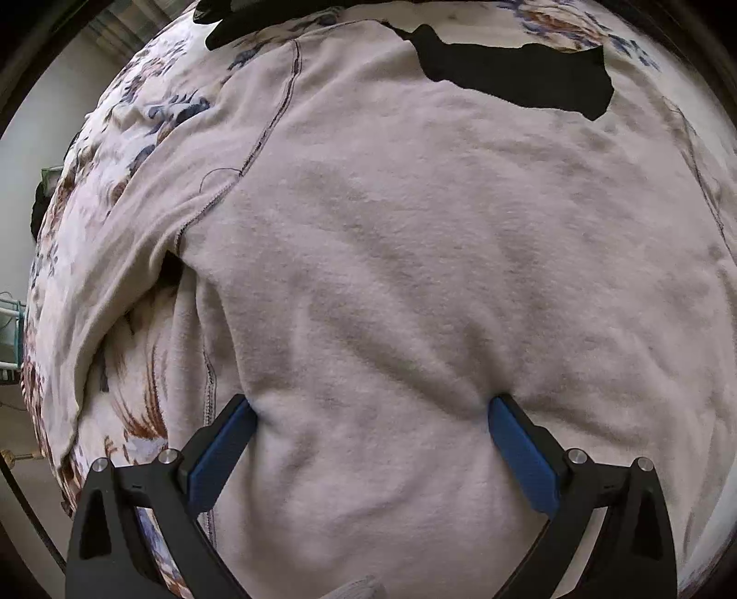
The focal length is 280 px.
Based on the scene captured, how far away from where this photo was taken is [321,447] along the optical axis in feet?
0.33

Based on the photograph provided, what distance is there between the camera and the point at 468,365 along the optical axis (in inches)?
3.90

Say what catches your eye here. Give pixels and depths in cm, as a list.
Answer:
- beige long-sleeved shirt [414, 239]: 10.7 cm

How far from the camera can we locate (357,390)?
0.10 meters

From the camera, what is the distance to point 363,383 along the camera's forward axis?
0.336 feet

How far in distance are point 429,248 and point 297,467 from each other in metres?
0.10

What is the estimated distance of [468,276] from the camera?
102mm

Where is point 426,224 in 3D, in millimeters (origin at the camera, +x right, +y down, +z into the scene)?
(22, -34, 107)

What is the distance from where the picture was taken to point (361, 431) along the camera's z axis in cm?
10.0

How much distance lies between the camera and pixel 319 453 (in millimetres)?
99

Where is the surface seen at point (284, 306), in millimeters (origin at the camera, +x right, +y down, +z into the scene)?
(-34, -2, 111)

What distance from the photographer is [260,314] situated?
4.31 inches
